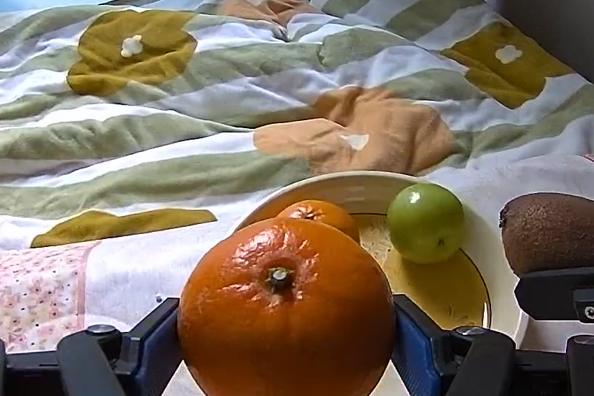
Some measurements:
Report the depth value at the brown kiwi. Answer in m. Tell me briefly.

The range from the camera to the brown kiwi is 0.179m.

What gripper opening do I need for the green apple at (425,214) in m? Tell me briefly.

The width of the green apple at (425,214) is 0.052m.

